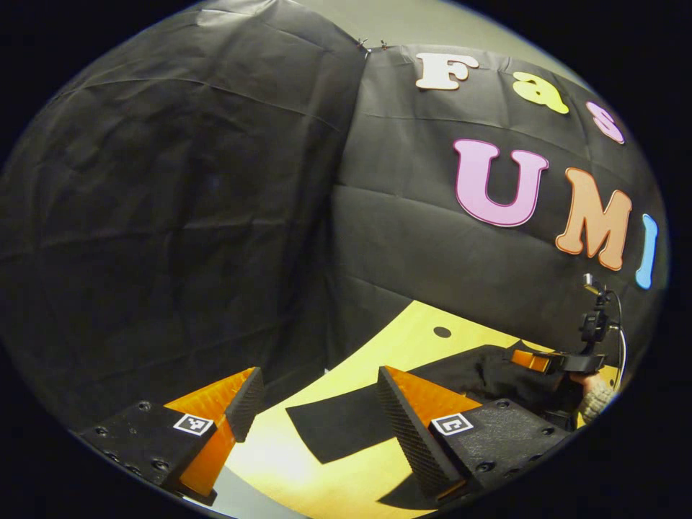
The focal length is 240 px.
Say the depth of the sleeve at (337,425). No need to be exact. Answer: 9 inches
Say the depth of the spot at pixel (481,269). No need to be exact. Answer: 24 inches
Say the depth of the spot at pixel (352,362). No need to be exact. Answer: 15 inches
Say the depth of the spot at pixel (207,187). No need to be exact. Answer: 16 inches
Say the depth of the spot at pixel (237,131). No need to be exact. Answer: 16 inches
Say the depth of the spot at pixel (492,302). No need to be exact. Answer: 24 inches
